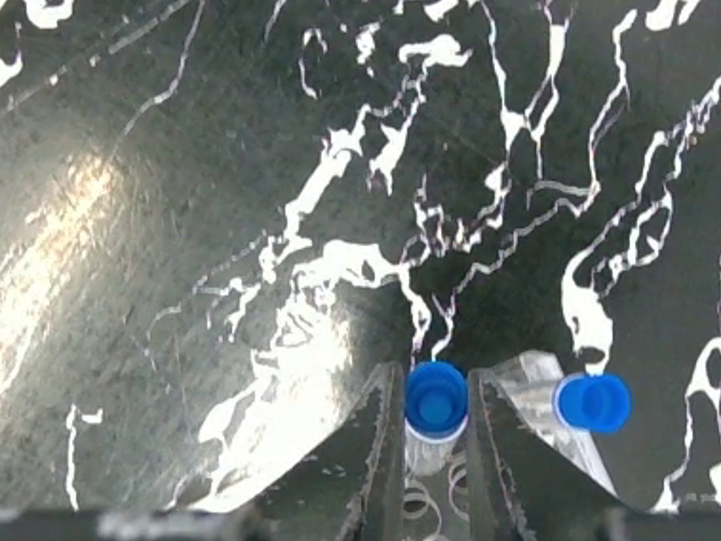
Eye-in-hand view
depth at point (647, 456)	24 cm
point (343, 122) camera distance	25 cm
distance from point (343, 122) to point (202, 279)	7 cm
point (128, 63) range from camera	26 cm
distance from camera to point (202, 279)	25 cm
